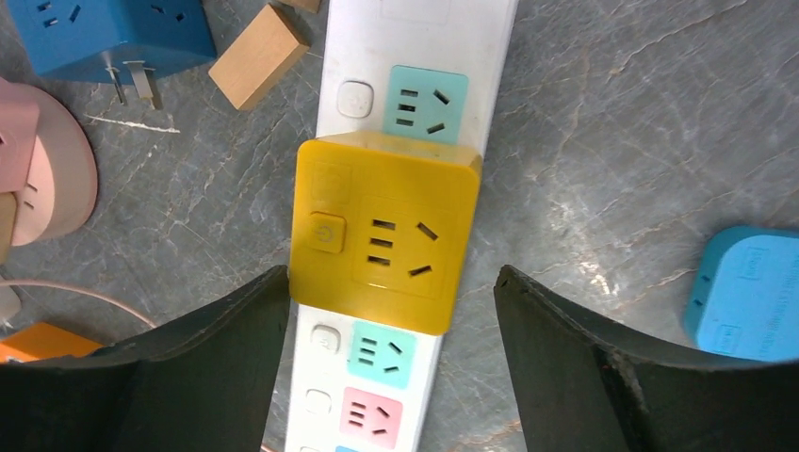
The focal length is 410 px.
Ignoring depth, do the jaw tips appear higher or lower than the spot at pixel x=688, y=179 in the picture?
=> Lower
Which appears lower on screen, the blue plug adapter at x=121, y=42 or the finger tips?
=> The finger tips
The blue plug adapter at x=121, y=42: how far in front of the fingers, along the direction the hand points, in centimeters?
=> About 9 cm
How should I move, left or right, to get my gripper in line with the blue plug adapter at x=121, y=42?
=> Left
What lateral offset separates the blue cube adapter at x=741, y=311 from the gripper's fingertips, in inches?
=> Right 6 in
